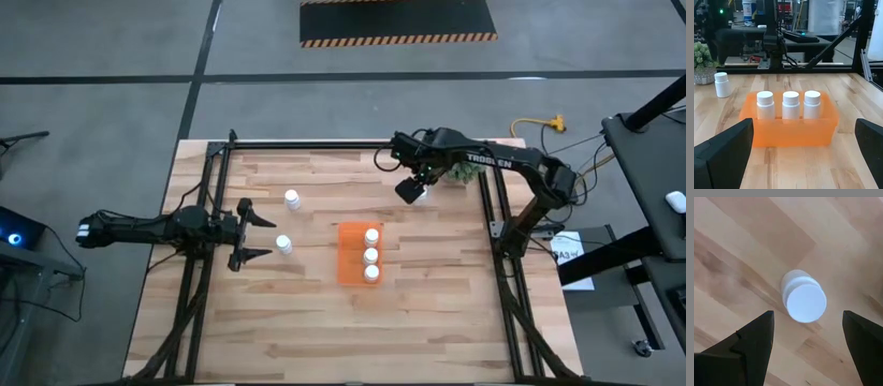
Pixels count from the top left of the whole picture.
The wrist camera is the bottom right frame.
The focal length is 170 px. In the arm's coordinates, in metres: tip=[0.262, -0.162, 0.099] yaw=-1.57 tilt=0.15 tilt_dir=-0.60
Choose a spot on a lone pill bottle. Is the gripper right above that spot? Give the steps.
Lone pill bottle: at (804, 299)
Going straight down, the gripper lands at: (804, 301)
Gap right in the picture ≈ -0.001 m
Gap up in the picture ≈ 0.002 m
Picture right, in the arm's axes = (cos(yaw), sin(yaw)) = (cos(-1.57), sin(-1.57)) = (0.001, -1.000)
Picture up, in the arm's axes = (-sin(yaw), cos(yaw)) = (1.000, 0.001)
Move = gap right * picture right + gap up * picture up = -0.001 * (0.001, -1.000) + 0.002 * (1.000, 0.001) = (0.002, 0.001) m
Target = tip + move = (0.262, -0.162) + (0.002, 0.001) = (0.264, -0.161) m
Length of the move = sqrt(0.002^2 + 0.001^2) = 0.002 m
Lined up (within 0.02 m)? 0.002 < 0.02, so yes
